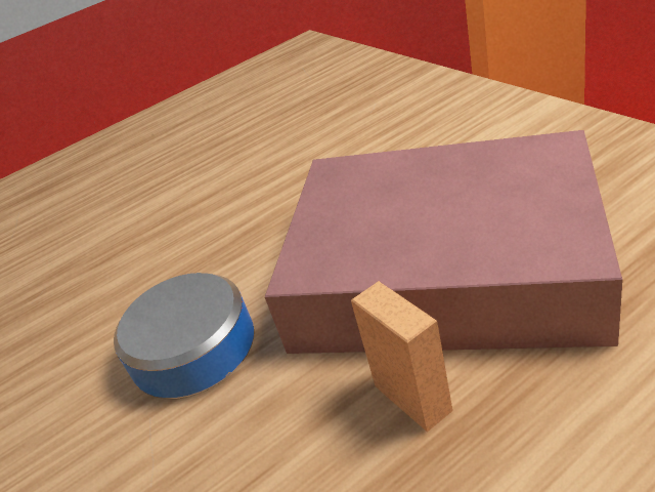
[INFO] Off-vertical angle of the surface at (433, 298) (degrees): 0°
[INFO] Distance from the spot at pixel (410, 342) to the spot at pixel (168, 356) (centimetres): 15.6 cm
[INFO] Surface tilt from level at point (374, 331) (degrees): 90°
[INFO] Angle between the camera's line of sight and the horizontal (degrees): 37°
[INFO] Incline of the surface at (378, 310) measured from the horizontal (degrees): 1°
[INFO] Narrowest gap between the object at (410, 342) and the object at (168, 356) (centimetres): 8.8 cm
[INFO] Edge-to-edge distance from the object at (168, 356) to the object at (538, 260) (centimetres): 2.4 cm
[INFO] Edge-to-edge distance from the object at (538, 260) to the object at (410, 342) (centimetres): 1.3 cm
